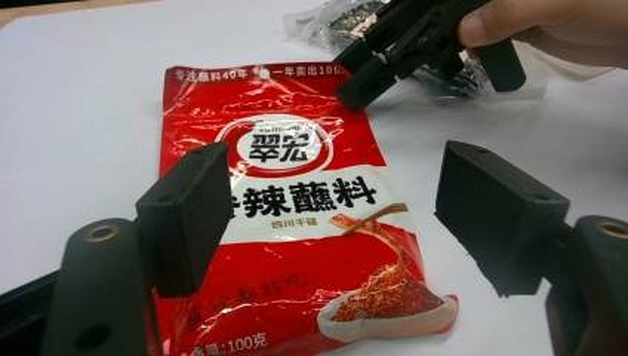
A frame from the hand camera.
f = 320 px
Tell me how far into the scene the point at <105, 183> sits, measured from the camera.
approximately 0.199 m

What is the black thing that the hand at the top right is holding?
It looks like a black mechanical gripper or tool with blocky jaws.

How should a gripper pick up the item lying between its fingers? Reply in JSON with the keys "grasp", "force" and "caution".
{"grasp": "pinch the flexible packet across its sides or by an edge", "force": "gentle but firm", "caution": "avoid puncturing or tearing the packaging, and keep clear of the hand and the black device near its top corner"}

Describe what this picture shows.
A red and white packet with Chinese writing lies on a white surface between two black gripper fingers, while a hand at the top right holds a black mechanical device over it, with clear plastic packaging behind.

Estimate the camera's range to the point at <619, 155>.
approximately 0.278 m

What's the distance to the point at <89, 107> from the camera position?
approximately 0.244 m

